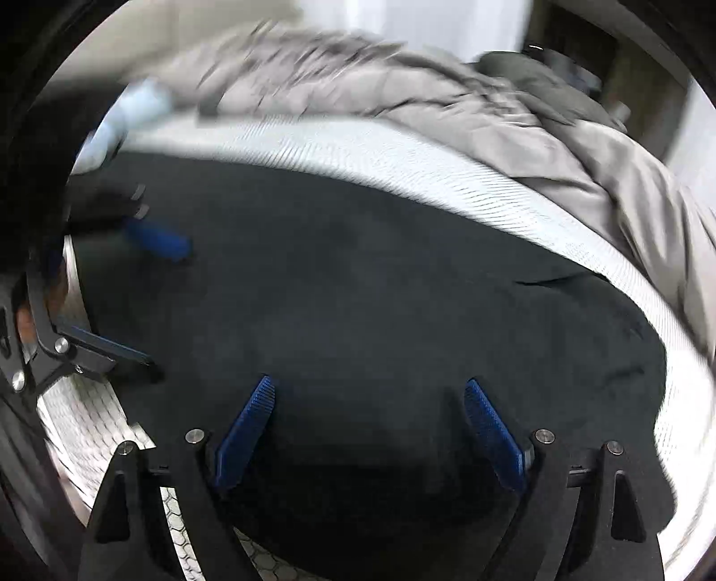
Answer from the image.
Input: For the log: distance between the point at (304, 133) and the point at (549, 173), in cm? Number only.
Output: 39.9
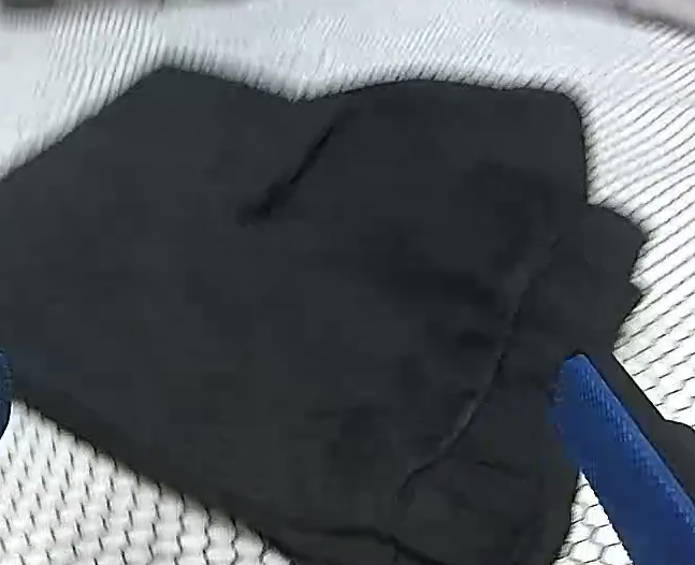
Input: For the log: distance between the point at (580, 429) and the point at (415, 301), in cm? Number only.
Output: 14.1
